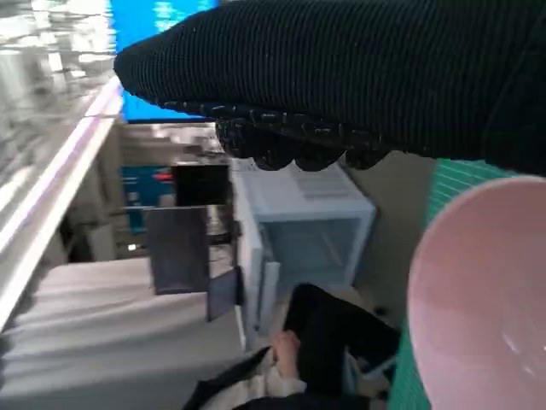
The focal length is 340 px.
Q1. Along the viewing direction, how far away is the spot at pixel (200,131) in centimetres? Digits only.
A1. 419

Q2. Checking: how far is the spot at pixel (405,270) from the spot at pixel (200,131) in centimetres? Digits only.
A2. 320

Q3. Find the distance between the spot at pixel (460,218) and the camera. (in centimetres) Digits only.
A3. 22

